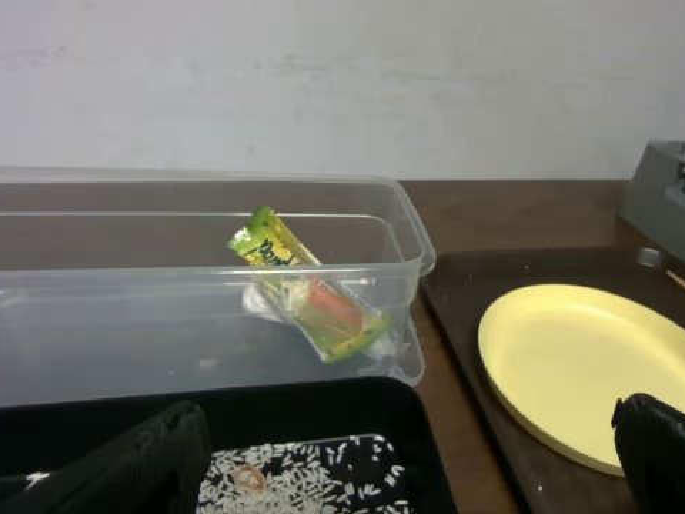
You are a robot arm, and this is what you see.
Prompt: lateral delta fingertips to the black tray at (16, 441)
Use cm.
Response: left: 20

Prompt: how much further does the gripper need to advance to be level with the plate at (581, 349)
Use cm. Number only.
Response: 23

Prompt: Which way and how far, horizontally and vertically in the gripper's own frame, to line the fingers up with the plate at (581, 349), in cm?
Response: right: 14 and down: 16

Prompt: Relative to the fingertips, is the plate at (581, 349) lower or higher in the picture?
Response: higher

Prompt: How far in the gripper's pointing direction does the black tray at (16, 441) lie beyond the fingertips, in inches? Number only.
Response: 4

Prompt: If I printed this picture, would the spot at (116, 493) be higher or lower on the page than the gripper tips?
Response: lower

